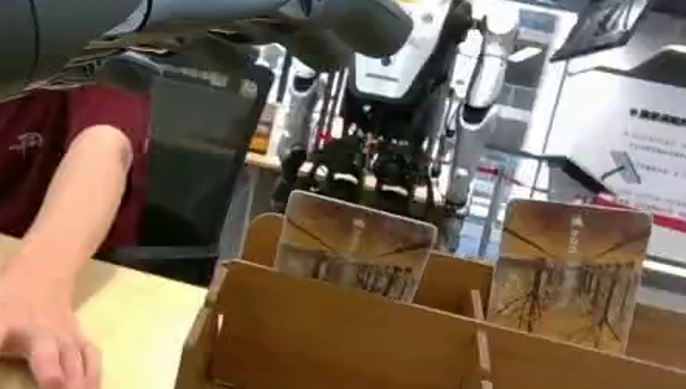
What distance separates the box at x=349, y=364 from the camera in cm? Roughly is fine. 26 cm
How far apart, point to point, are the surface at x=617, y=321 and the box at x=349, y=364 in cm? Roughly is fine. 11 cm
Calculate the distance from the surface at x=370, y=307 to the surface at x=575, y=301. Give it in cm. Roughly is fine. 8 cm
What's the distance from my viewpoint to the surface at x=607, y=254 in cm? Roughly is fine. 28 cm
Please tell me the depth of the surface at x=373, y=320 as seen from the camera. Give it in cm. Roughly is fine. 26 cm
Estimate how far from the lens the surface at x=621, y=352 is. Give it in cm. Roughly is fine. 28 cm
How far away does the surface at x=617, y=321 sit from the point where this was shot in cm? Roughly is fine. 28 cm
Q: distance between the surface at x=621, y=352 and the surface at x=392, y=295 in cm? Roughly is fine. 10 cm
